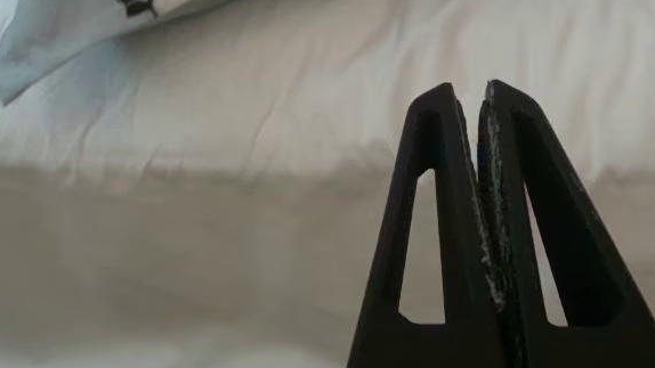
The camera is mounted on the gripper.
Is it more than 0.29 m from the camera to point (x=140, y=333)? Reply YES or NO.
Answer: YES
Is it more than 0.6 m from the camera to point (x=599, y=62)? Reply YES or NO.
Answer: NO
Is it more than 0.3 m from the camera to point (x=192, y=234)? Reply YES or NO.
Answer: YES
